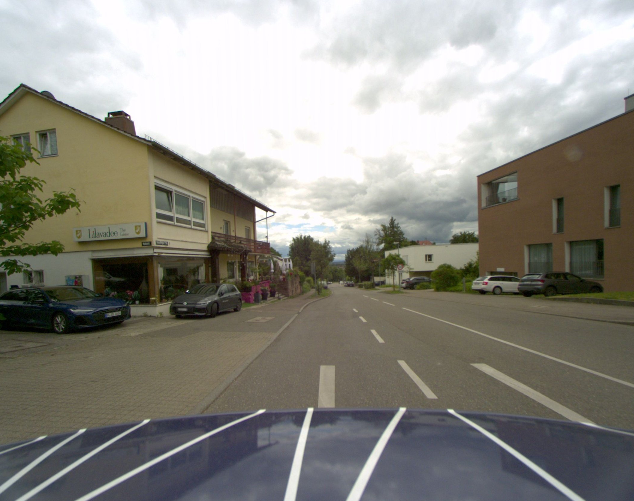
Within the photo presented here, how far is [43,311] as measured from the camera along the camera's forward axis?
797cm

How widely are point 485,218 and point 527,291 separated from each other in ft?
41.9

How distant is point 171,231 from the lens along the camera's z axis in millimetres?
12349

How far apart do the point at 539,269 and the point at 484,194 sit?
29.3ft

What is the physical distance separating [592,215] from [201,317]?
2440 centimetres

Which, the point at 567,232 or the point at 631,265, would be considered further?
the point at 567,232

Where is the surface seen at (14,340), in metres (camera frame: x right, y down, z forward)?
(-8.53, 2.55, 7.32)

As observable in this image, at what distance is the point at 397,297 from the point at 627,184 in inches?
596

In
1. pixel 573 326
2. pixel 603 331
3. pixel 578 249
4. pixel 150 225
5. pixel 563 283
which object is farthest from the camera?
pixel 578 249

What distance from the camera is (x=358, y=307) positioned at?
1561 cm

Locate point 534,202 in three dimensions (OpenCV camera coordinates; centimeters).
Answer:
(1721, -370, 2245)

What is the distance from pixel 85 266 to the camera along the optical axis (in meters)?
11.6

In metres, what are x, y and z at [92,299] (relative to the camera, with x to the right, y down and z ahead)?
(-8.02, 1.77, 9.42)

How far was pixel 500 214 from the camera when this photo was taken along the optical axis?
25596mm

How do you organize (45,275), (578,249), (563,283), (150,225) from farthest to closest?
(578,249), (563,283), (45,275), (150,225)

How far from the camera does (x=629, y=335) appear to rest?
7.12 m

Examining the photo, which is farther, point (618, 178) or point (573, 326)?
point (618, 178)

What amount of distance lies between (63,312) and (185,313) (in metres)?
3.64

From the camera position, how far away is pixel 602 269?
59.1 ft

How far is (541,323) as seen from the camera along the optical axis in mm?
9105

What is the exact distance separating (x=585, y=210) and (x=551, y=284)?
23.6 ft

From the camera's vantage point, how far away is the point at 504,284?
791 inches

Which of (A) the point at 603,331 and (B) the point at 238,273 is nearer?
(A) the point at 603,331
